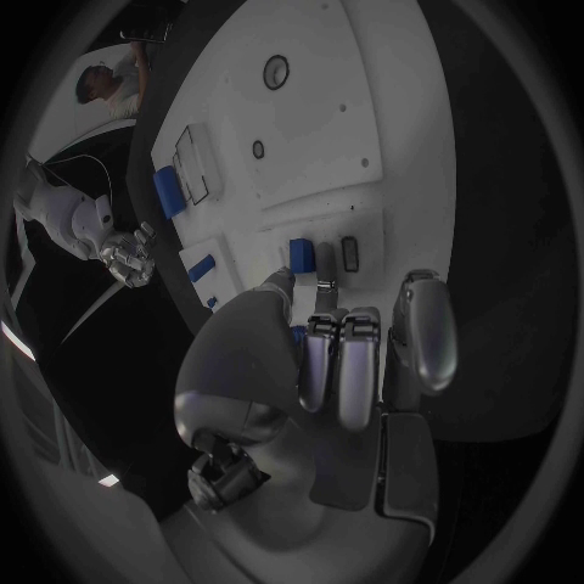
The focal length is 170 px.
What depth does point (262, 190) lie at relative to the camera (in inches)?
5.15

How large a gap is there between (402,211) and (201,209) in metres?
0.232

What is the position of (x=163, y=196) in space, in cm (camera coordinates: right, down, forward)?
(-18.6, -11.0, 17.6)

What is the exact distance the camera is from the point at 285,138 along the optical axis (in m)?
0.100

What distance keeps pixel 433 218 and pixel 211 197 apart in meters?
0.218

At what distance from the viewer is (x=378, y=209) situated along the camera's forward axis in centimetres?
9.8

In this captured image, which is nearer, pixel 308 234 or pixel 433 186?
pixel 433 186

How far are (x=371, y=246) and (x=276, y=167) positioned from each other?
86 millimetres

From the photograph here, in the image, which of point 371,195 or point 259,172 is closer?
point 371,195

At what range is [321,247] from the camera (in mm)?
125

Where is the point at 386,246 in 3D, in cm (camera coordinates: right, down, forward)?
(6.9, -2.8, 11.1)

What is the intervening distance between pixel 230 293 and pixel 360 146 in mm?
216

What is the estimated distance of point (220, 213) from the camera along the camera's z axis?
0.595 feet

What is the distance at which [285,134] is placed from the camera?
9.8 centimetres

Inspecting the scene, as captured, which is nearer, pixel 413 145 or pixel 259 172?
pixel 413 145

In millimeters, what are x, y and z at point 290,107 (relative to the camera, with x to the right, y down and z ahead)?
(-3, -103, 87)

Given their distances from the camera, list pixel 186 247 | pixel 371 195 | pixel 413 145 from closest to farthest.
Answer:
pixel 413 145 < pixel 371 195 < pixel 186 247

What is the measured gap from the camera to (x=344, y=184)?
0.323 ft

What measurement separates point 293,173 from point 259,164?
0.107ft

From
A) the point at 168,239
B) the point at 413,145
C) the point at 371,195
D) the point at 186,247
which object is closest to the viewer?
the point at 413,145

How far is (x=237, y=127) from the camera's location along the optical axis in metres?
0.112

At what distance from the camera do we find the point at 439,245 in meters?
0.088

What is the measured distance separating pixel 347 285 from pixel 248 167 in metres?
0.119
